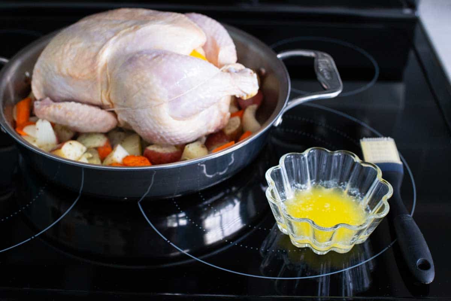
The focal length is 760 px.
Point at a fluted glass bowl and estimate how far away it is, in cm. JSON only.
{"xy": [327, 178], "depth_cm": 76.6}
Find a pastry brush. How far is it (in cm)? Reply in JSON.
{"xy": [398, 210], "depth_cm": 72.3}
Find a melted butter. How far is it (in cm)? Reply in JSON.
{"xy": [324, 216], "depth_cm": 71.2}
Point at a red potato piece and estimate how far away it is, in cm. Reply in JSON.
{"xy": [162, 154], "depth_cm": 79.0}
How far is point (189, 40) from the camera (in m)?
0.783
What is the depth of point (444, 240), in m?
0.721
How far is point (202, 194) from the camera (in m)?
0.779
